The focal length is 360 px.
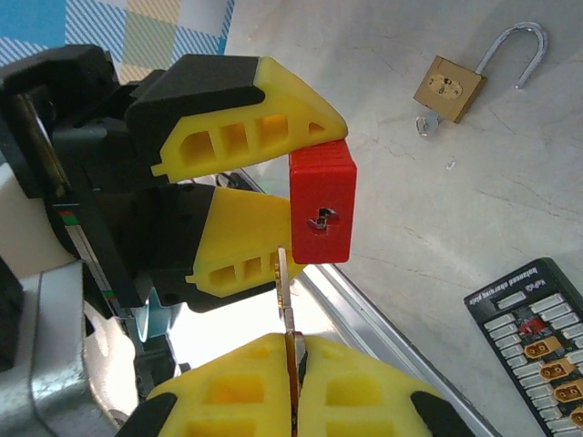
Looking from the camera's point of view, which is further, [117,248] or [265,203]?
[265,203]

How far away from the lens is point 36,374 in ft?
0.21

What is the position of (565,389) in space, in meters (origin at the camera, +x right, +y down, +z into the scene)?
(0.178, 0.109, 0.228)

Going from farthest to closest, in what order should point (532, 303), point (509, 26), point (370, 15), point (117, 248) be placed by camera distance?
point (370, 15) > point (509, 26) > point (532, 303) > point (117, 248)

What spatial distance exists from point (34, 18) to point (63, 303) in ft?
2.22

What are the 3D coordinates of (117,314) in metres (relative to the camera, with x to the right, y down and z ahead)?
(-0.066, 0.037, 0.138)

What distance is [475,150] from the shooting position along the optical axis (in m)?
0.29

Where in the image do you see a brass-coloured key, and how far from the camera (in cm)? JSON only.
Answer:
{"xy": [287, 291], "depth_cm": 9.8}

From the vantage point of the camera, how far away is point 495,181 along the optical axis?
279 mm

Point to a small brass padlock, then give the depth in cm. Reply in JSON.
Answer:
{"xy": [448, 88], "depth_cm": 29.2}

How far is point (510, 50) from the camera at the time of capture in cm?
26.8

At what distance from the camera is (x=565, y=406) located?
0.23 m

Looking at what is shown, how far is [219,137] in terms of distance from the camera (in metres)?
0.11

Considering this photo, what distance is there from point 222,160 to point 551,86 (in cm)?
25.7

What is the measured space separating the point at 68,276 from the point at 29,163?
4.0 cm

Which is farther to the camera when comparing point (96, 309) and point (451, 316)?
point (451, 316)

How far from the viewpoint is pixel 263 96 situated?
105mm

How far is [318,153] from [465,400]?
11.41 inches

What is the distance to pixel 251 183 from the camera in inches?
23.31
